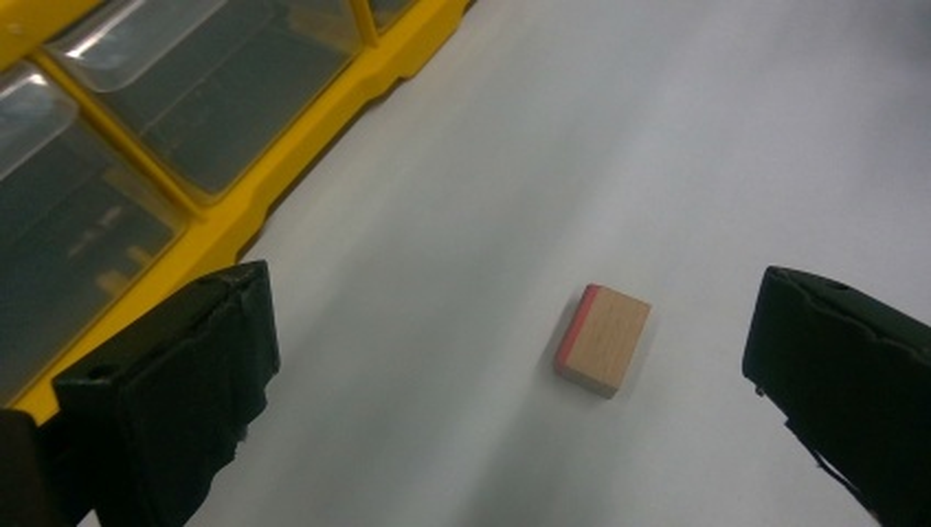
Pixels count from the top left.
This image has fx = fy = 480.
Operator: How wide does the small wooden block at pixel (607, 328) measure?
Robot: 2.3 centimetres
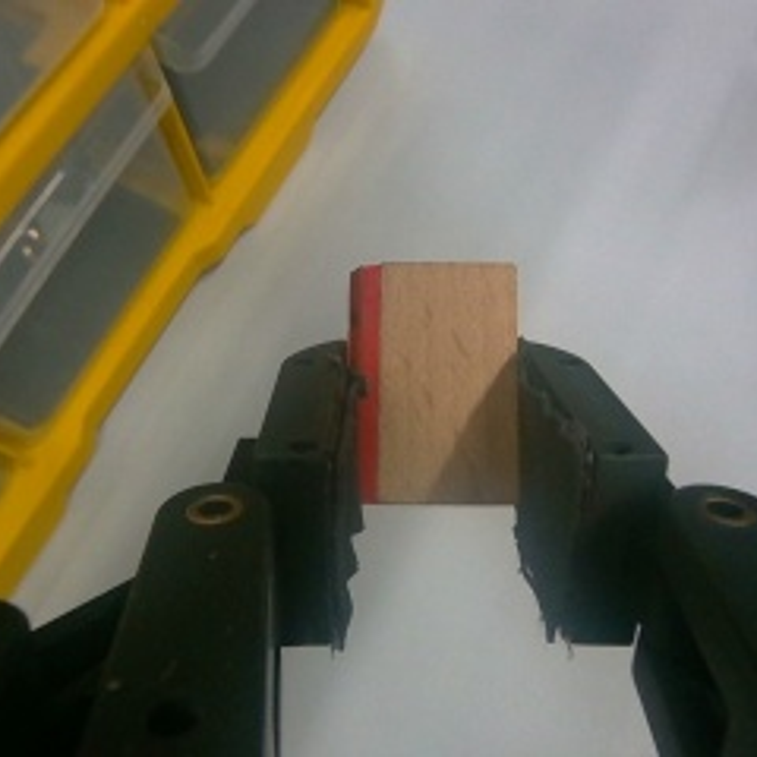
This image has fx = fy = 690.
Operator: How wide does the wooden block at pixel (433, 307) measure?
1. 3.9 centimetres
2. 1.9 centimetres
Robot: 2.
